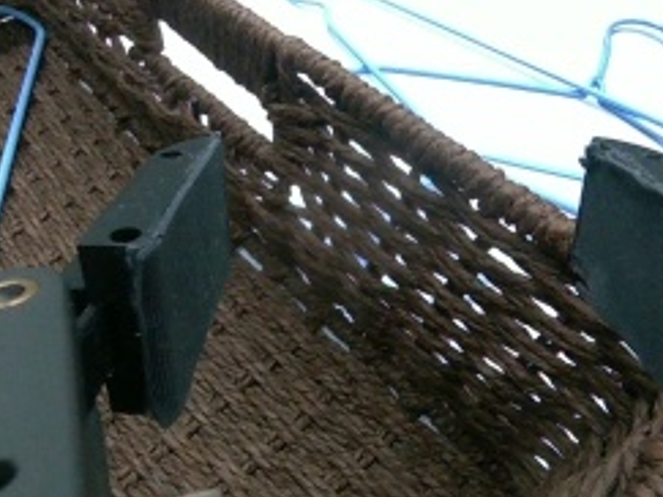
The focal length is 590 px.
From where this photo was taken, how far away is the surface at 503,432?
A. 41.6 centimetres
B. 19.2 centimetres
B.

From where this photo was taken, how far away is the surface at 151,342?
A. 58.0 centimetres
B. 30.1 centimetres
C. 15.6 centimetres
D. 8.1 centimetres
D.

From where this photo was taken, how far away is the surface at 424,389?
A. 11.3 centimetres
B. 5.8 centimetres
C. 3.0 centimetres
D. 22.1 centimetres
D.

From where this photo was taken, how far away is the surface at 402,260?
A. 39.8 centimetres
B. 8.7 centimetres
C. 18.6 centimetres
C.

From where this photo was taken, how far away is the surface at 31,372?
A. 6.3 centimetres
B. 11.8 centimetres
A.

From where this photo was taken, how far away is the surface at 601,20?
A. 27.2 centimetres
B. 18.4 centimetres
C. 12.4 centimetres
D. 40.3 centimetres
D.

